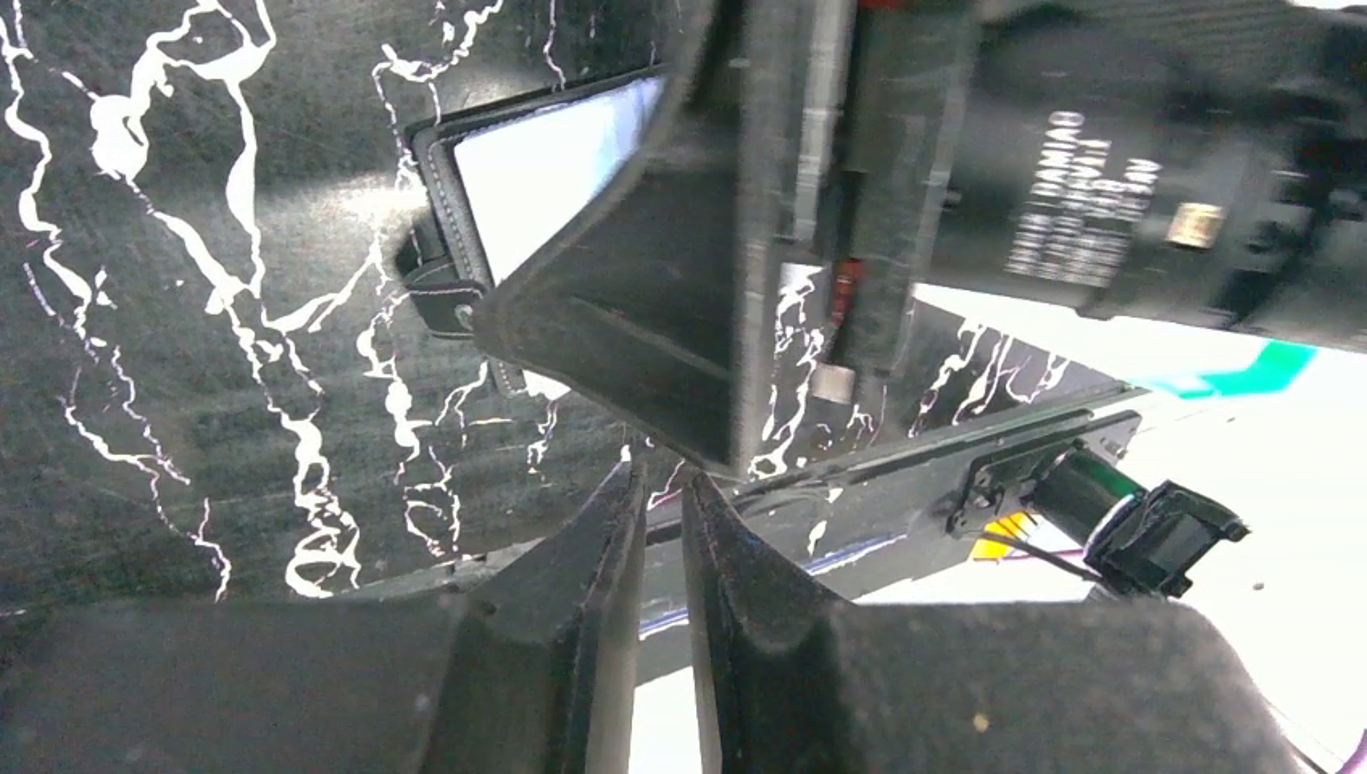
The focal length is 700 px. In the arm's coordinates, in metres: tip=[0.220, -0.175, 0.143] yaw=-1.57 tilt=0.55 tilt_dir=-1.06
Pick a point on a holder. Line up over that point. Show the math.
Holder: at (540, 153)
Where the gripper would land: (490, 256)
Offset right in the image ≈ 0.021 m
Offset up in the image ≈ 0.033 m
Image right, in the arm's axes = (cos(yaw), sin(yaw)) = (cos(-1.57), sin(-1.57)) = (0.001, -1.000)
Image up, in the arm's axes = (-sin(yaw), cos(yaw)) = (1.000, 0.001)
Move = offset right · image right + offset up · image up = 0.021 · (0.001, -1.000) + 0.033 · (1.000, 0.001) = (0.033, -0.021) m
Target = tip + move = (0.220, -0.175) + (0.033, -0.021) = (0.253, -0.196) m
Length of the move = √(0.033² + (-0.021)²) = 0.039 m
Already lined up (within 0.02 m)? 0.039 ≥ 0.02, so no
